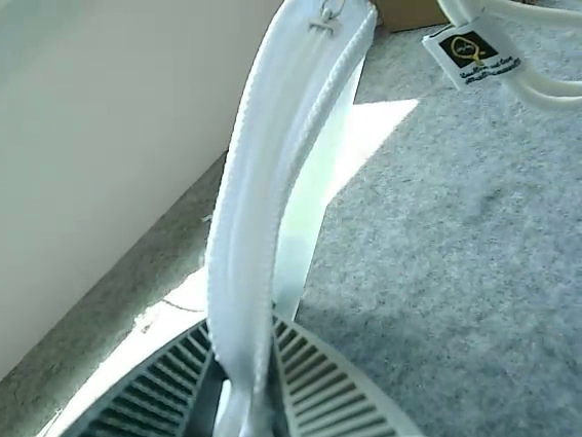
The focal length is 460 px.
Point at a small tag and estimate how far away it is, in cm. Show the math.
Pixel: (473, 51)
Edge pixels: (464, 25), (482, 79)
Size in the image = sqrt((482 - 464)^2 + (79 - 25)^2) = 57 px
True size ≈ 2.2 cm
Depth = focal length * true size / size in the image = 460 * 2.2 / 57 = 17.8 cm
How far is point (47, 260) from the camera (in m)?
0.472
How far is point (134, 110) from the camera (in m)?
0.482
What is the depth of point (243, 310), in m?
0.109
